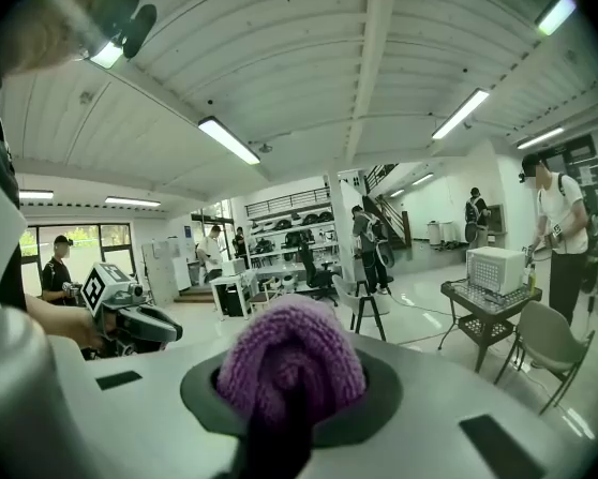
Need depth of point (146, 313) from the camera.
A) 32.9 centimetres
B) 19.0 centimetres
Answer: B
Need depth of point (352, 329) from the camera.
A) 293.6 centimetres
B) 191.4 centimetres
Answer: B
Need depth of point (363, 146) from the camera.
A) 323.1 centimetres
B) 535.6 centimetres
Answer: A
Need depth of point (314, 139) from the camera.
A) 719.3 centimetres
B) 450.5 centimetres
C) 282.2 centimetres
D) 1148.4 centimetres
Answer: C
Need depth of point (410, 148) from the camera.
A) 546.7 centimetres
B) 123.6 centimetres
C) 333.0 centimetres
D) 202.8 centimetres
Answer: C
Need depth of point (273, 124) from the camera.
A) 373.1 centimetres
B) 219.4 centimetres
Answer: B
